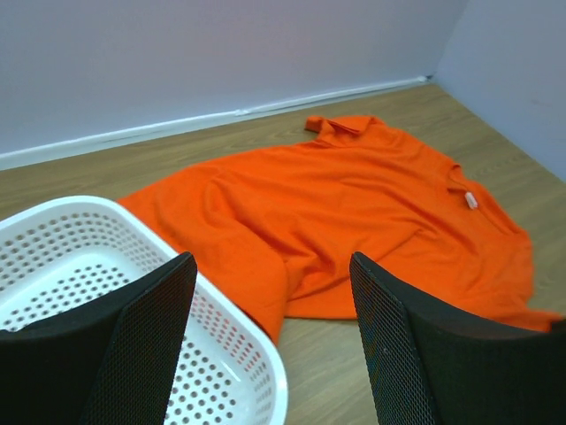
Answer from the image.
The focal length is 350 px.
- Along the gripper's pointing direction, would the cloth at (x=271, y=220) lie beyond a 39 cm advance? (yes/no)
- No.
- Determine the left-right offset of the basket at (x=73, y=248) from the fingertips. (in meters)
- Should be 0.260 m left.
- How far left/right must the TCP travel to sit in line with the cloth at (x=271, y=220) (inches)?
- About 0.5 in left.
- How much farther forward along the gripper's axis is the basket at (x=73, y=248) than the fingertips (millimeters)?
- 161 mm forward.
